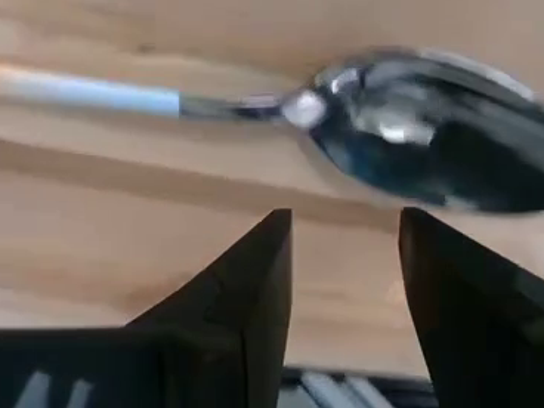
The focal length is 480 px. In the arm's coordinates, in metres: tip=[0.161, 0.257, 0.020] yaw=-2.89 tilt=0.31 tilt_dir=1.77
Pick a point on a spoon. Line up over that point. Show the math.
Spoon: pixel (420, 120)
Going straight down, the gripper lands at: (348, 167)
Error right in the picture ≈ 0.016 m
Error up in the picture ≈ 0.015 m
Picture right, in the arm's axes = (cos(yaw), sin(yaw)) = (cos(-2.89), sin(-2.89)) = (-0.969, -0.249)
Picture up, in the arm's axes = (-sin(yaw), cos(yaw)) = (0.249, -0.969)
Move = error right · picture right + error up · picture up = 0.016 · (-0.969, -0.249) + 0.015 · (0.249, -0.969) = (-0.012, -0.019) m
Target = tip + move = (0.161, 0.257) + (-0.012, -0.019) = (0.149, 0.238) m
Distance to move = √((-0.012)² + (-0.019)²) = 0.022 m
Lined up before the move (within 0.02 m)? 0.022 ≥ 0.02, so no
